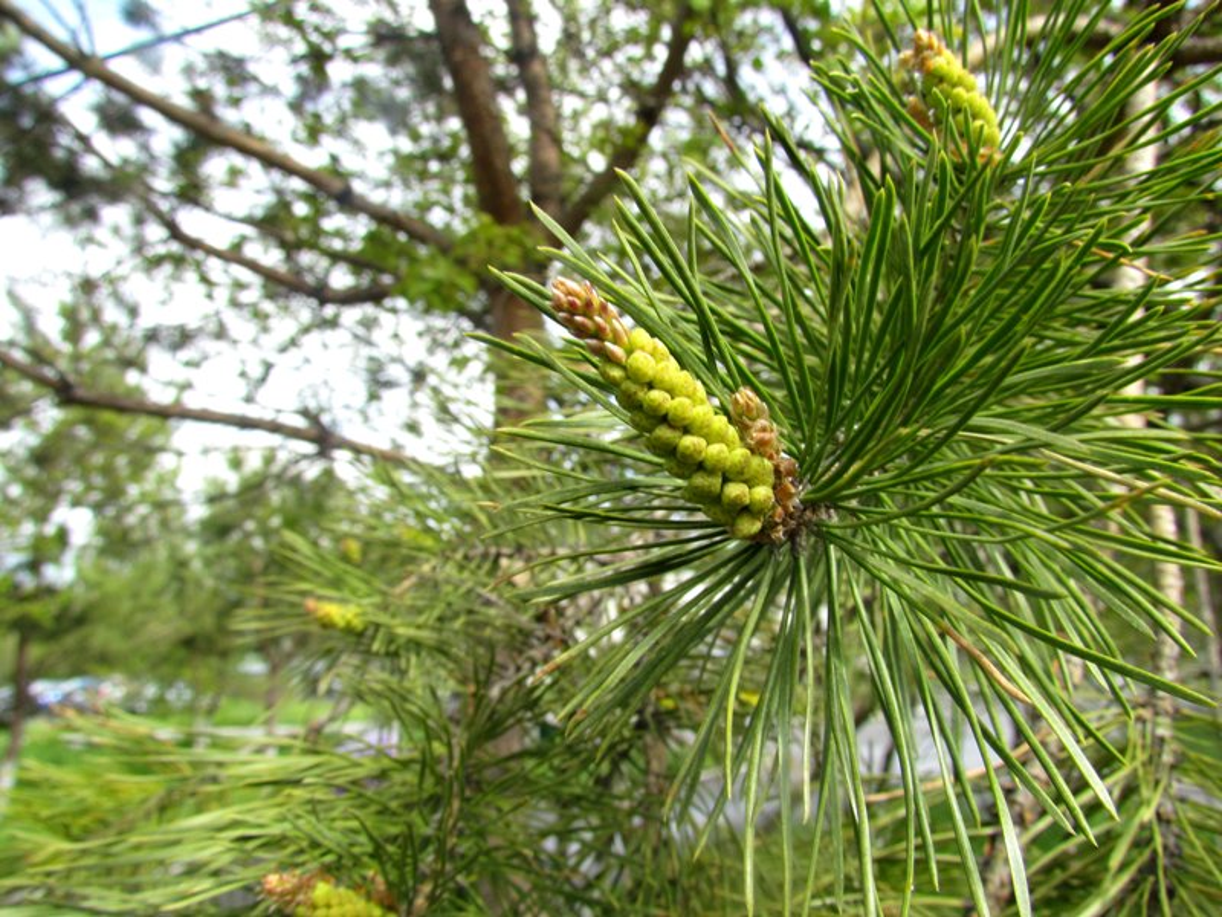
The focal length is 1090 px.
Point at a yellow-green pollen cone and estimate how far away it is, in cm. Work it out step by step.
Location: (689, 422)
Opposite edges: (555, 281), (790, 529)
Apparent span = sqrt((790 - 555)**2 + (529 - 281)**2) = 342 px
True span ~ 4.2 cm
Depth = focal length * true span / apparent span = 1090 * 4.2 / 342 = 13.4 cm
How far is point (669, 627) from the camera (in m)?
0.147
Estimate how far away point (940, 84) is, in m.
0.156
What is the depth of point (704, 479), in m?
0.136
